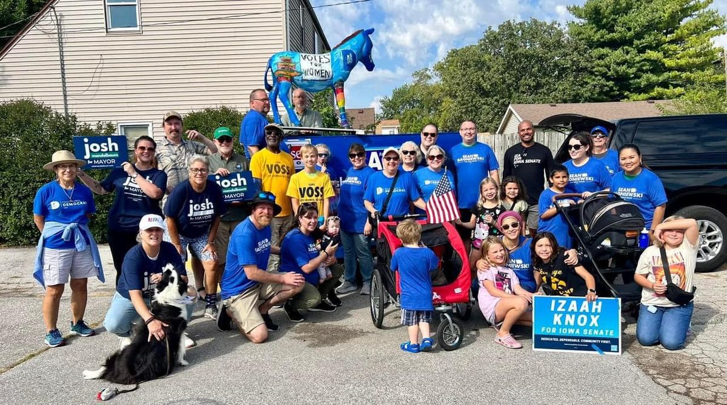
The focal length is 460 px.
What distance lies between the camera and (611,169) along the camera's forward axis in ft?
17.0

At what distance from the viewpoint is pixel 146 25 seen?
12.8 metres

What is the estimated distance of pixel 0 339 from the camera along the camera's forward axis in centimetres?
440

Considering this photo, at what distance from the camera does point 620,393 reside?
10.3 ft

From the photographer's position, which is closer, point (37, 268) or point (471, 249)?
point (37, 268)

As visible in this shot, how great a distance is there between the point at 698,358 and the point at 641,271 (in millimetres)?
775

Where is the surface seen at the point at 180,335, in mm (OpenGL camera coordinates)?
(-1459, -1062, -3645)

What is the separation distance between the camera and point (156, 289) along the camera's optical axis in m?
3.66

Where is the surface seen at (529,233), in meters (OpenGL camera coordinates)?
(1.82, -0.34, -5.00)

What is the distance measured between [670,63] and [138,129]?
3056 centimetres

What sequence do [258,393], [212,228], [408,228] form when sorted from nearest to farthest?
[258,393] → [408,228] → [212,228]

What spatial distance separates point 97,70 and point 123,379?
1230 centimetres

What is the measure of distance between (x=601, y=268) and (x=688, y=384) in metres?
1.40

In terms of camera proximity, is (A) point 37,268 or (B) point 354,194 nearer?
(A) point 37,268

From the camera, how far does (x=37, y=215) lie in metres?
4.16

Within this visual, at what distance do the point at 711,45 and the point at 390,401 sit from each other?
34720mm

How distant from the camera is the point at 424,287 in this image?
3850mm

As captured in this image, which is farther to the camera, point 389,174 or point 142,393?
point 389,174

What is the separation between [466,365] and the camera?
3615 mm

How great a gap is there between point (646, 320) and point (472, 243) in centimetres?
169

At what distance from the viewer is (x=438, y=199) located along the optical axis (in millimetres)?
4957

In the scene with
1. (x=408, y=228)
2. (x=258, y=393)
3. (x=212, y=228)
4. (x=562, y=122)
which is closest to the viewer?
(x=258, y=393)

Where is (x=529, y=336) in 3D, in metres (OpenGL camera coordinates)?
(1.56, -1.25, -4.27)
